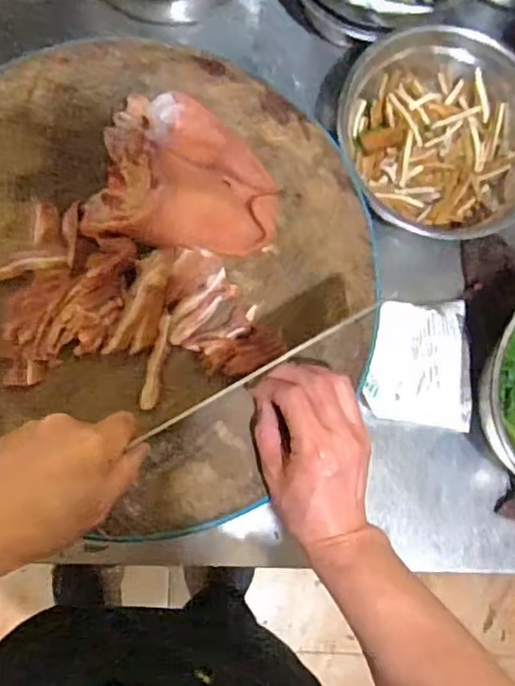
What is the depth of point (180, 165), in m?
0.50
